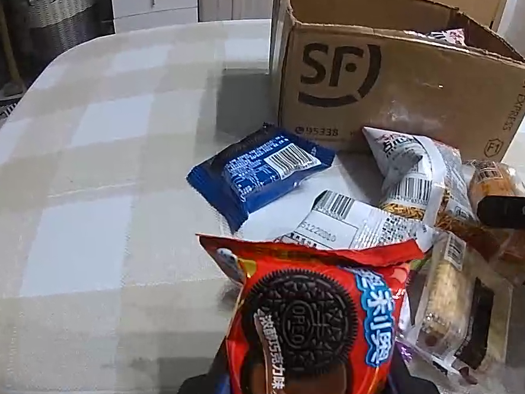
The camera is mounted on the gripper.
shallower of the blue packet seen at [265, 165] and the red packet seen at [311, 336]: the red packet
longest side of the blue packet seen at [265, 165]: 8.0 centimeters
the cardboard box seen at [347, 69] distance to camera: 22.7 centimeters
